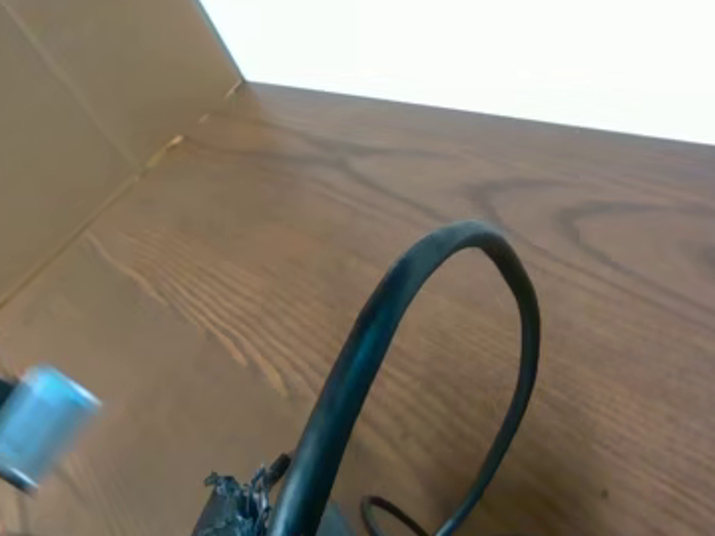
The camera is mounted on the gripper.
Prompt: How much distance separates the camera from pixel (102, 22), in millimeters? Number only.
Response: 828

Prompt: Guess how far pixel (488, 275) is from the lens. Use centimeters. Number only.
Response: 53.6

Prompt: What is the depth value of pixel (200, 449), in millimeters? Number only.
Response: 524

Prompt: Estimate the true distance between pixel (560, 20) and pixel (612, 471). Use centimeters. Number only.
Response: 34.4

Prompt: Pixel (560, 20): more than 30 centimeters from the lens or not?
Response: Yes

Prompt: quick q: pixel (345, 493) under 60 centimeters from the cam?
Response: Yes

